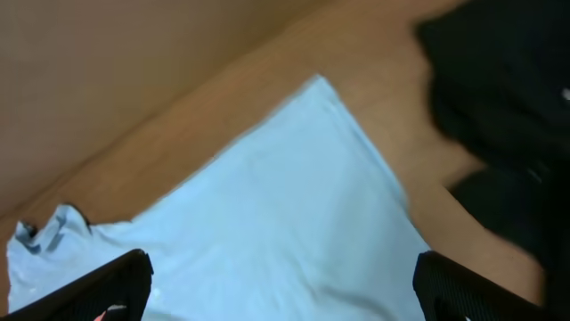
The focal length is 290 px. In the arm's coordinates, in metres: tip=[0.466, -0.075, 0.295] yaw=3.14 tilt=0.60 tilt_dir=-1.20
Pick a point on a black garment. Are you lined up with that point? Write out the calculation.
Black garment: pixel (490, 61)
Where the gripper would land if it went straight down: (338, 214)
Offset right in the picture ≈ 0.191 m
Offset up in the picture ≈ 0.189 m
Picture right, in the arm's axes = (cos(yaw), sin(yaw)) = (cos(3.14), sin(3.14)) = (-1.000, 0.002)
Picture up, in the arm's axes = (-sin(yaw), cos(yaw)) = (-0.002, -1.000)
Move = offset right · picture right + offset up · picture up = 0.191 · (-1.000, 0.002) + 0.189 · (-0.002, -1.000) = (-0.191, -0.189) m
Goal = tip + move = (0.466, -0.075) + (-0.191, -0.189) = (0.275, -0.264) m
Distance to move = √((-0.191)² + (-0.189)²) = 0.269 m
Lined up (within 0.02 m)? 0.269 ≥ 0.02, so no
